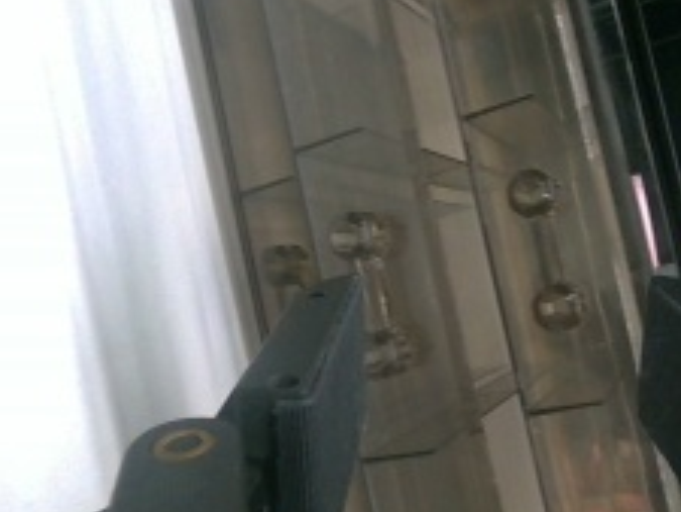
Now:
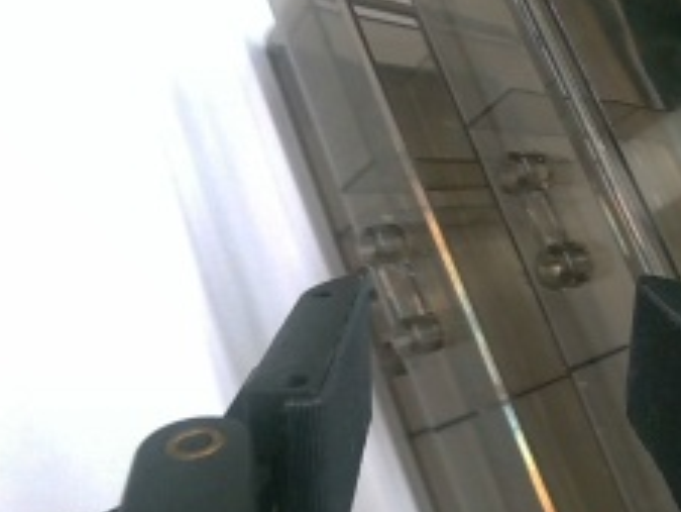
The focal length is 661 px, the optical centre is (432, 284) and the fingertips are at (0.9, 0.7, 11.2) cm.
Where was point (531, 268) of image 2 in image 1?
[516, 296]
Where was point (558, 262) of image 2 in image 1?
[560, 301]
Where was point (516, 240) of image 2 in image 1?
[503, 262]
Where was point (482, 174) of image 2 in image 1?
[469, 176]
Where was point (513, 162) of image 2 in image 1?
[534, 181]
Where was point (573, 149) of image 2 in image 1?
[574, 177]
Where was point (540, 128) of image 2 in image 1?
[543, 144]
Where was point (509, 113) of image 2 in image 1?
[516, 120]
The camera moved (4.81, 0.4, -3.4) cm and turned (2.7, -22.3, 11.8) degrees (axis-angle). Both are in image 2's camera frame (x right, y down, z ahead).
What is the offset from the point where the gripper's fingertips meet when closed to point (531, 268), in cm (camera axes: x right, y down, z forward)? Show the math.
In image 1: (516, 296)
Lens distortion: small
Corrected for the turn = (516, 296) rotated by (-2.7, 22.3, -11.8) degrees = (809, 282)
Disparity in x = 809 - 531 = 278 px
Pixels from centre = 809 - 432 = 377 px
Depth = (focal length × move right - pixels from centre × move ahead) / disparity = (661 × 4.81 - 377 × (-3.4)) / 278 = (3179.41 - (-1281.8)) / 278 = 4461.21 / 278 = 16.0 cm
Right of the camera = (x - centre x) × depth / focal length = (531 - 432) × 16.0 / 661 = 2.4 cm
Down from the camera = (y - centre y) × depth / focal length = (268 - 284) × 16.0 / 661 = -0.4 cm
Offset = (right, down, depth) - fingertips = (2.4, -0.4, 16.0) - (0.9, 0.7, 11.2) = (1.5, -1.1, 4.8) cm
Between the fingers? no
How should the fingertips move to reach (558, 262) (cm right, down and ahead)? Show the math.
In image 1: (560, 301)
Lens distortion: small
Corrected for the turn = (560, 301) rotated by (-2.7, 22.3, -11.8) degrees = (869, 277)
Disparity in x = 869 - 558 = 311 px
Pixels from centre = 869 - 432 = 437 px
Depth = (focal length × move right - pixels from centre × move ahead) / disparity = (661 × 4.81 - 437 × (-3.4)) / 311 = (3179.41 - (-1485.8)) / 311 = 4665.21 / 311 = 15.0 cm
Right of the camera = (x - centre x) × depth / focal length = (558 - 432) × 15.0 / 661 = 2.9 cm
Down from the camera = (y - centre y) × depth / focal length = (262 - 284) × 15.0 / 661 = -0.5 cm
Offset = (right, down, depth) - fingertips = (2.9, -0.5, 15.0) - (0.9, 0.7, 11.2) = (2.0, -1.2, 3.8) cm
Between the fingers? no
